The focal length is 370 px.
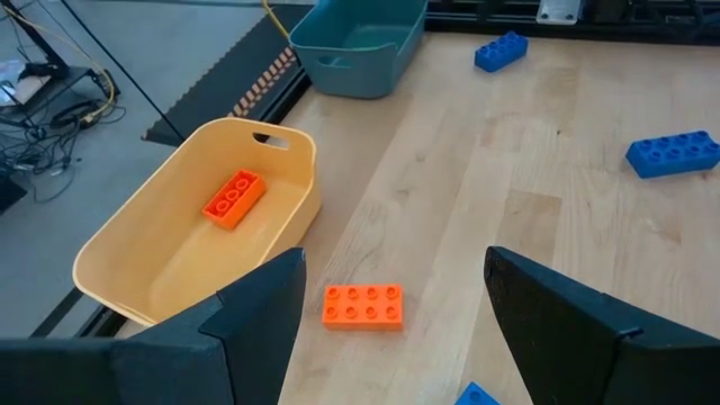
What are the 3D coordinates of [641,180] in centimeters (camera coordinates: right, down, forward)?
(26.2, -2.4, 34.0)

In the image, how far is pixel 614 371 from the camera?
0.193 ft

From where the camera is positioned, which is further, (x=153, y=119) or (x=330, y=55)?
(x=153, y=119)

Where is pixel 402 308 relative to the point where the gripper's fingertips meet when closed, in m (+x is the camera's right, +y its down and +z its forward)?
(0.021, 0.062, 0.179)

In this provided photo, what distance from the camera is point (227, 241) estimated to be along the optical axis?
37.6 centimetres

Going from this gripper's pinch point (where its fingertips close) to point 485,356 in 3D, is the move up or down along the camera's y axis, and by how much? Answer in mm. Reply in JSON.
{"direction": "down", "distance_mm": 93}

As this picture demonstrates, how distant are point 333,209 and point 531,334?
0.308m

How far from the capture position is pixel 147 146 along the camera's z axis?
1.883 meters

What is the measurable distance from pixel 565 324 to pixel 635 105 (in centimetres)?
43.9

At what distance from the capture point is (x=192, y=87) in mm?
2158

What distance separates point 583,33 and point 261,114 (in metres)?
0.439

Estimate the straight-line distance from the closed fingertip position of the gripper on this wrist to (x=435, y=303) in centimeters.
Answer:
20.8

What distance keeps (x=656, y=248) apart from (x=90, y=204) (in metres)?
2.063

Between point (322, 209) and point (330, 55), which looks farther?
point (330, 55)

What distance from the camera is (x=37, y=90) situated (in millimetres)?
2151

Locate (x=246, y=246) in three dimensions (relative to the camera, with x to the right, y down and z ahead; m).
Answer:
(-0.118, 0.042, 0.368)

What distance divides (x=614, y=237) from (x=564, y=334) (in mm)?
297

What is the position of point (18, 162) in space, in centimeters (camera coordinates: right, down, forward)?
(-184.4, -23.1, 192.7)

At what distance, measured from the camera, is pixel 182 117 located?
1969 mm

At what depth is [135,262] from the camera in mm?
334

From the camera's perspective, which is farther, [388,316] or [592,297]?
[388,316]

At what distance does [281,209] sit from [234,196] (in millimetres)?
53

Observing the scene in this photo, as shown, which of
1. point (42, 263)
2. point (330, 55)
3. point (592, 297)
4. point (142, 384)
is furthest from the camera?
point (42, 263)

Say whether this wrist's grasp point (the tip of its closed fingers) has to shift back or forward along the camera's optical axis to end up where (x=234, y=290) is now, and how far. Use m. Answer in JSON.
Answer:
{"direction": "back", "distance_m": 0.032}

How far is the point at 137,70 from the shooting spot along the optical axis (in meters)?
2.418

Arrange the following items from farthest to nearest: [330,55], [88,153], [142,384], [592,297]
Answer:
[88,153], [330,55], [592,297], [142,384]

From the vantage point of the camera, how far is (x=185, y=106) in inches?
80.23
